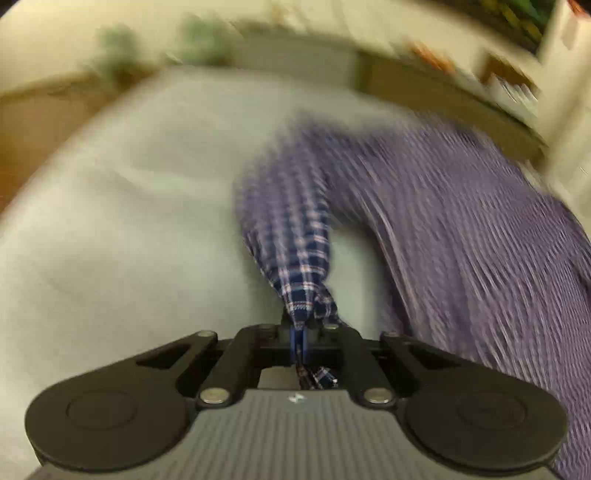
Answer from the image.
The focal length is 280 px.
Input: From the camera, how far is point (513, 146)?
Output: 108.3 centimetres
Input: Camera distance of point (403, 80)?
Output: 104.7 centimetres
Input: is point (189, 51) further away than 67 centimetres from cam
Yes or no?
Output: Yes
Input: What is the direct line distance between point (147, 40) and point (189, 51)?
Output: 62.1 centimetres
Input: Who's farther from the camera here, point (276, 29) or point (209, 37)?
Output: Point (209, 37)
